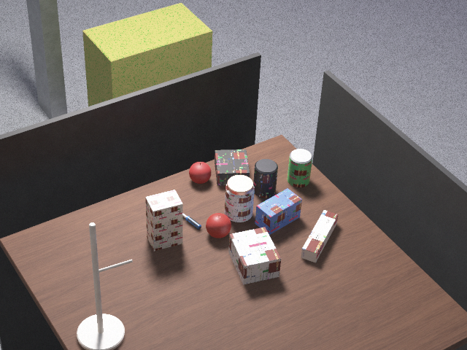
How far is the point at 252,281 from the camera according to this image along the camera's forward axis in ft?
8.990

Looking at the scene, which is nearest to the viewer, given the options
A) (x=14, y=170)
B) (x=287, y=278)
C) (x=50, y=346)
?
(x=287, y=278)

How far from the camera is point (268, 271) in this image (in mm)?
2734

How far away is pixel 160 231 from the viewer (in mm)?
2782

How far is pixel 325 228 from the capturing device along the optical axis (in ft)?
9.418

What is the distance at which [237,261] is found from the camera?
2.750m

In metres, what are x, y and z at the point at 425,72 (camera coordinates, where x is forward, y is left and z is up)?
(5.249, -1.073, 0.572)

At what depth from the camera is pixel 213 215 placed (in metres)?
2.855

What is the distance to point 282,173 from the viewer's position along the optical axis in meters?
3.119

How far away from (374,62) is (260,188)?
251.0 cm

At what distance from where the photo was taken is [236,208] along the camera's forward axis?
2.888 meters

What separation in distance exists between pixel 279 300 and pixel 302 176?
499 millimetres

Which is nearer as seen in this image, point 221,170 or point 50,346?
point 221,170

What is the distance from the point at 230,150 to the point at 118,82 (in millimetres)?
1193

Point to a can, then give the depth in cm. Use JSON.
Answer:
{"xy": [299, 168], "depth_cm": 301.0}

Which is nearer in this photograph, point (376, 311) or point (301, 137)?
point (376, 311)

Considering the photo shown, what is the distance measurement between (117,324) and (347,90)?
1.137 m

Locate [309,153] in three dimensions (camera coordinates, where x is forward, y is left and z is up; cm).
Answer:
(303.1, -24.3, 6.9)
